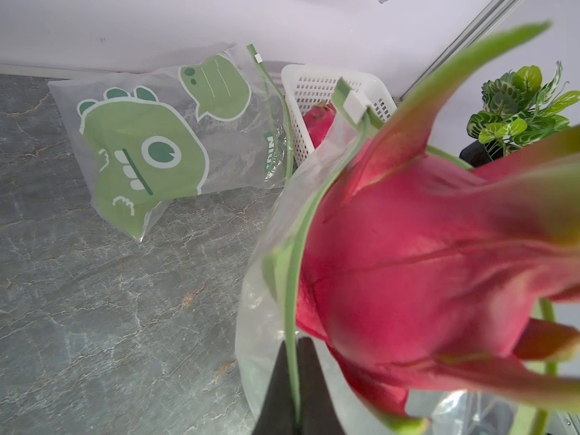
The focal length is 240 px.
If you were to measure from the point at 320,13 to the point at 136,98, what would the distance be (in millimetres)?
380

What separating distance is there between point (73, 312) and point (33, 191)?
15.9 centimetres

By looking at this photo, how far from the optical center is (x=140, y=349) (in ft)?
1.010

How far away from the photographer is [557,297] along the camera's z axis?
0.207 ft

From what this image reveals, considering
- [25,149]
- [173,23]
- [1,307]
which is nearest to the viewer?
[1,307]

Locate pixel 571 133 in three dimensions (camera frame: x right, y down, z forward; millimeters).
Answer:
(73, -20, 63)

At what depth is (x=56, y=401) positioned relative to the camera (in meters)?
0.266

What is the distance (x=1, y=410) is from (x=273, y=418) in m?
0.367

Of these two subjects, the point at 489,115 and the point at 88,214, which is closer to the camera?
the point at 88,214

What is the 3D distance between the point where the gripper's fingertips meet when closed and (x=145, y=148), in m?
0.294

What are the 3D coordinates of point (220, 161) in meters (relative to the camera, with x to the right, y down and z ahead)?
(-0.099, -0.075, 0.350)

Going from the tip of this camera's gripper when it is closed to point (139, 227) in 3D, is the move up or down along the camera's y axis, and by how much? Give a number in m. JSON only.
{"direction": "up", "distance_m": 0.038}

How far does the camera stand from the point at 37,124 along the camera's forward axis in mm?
347

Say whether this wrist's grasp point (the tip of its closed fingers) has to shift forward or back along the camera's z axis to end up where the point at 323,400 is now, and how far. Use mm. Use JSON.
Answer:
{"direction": "back", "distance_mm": 29}

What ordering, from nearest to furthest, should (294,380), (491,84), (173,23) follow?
(294,380), (173,23), (491,84)

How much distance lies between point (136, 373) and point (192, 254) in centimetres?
14.8

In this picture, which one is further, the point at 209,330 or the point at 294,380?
the point at 209,330

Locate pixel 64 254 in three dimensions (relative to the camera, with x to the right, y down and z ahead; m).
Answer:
(-0.285, 0.044, 0.310)

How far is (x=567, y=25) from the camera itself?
19.32 inches

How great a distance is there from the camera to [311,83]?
48.8 cm

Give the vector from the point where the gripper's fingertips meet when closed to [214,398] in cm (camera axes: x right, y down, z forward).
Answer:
(-9.8, 17.0, 22.4)

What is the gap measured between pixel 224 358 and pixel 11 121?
0.424 m

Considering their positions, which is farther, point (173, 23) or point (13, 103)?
point (173, 23)

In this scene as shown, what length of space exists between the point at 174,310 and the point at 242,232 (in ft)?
0.478

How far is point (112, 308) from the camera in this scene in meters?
0.311

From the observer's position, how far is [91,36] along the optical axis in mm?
385

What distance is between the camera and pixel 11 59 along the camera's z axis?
14.70 inches
